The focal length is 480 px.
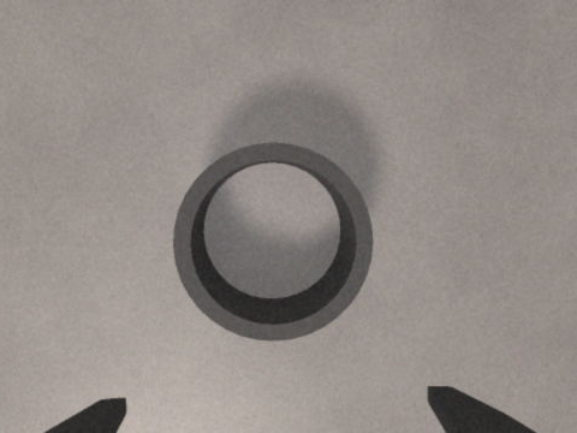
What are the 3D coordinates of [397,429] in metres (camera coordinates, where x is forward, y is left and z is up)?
(0.281, -0.064, -0.125)

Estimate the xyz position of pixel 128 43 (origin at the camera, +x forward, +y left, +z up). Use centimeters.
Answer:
(25.6, 8.5, 9.2)

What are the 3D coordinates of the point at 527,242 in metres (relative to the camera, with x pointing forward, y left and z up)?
(0.275, -0.137, -0.015)

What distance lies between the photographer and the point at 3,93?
0.836 feet

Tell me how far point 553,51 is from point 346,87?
0.386 ft

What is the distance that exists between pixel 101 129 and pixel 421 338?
213 mm

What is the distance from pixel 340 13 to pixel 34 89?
16.9cm

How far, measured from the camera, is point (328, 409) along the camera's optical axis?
0.912ft

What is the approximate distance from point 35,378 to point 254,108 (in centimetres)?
19.3

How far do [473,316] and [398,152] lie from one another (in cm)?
10.5

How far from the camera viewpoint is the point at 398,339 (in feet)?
0.907

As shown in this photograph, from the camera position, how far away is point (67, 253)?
0.864ft

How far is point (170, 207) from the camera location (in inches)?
10.39

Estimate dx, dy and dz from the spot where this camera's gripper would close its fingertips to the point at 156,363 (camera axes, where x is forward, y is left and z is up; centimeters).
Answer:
(16.6, 7.2, -4.3)

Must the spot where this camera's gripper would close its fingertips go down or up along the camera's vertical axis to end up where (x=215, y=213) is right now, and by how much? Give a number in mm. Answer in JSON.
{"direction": "up", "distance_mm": 41}

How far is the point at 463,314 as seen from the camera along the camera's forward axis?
27.7 centimetres

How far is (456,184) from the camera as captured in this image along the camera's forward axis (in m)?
0.271

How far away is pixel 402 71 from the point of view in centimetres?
26.4

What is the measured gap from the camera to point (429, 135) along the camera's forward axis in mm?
267

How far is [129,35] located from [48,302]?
151mm
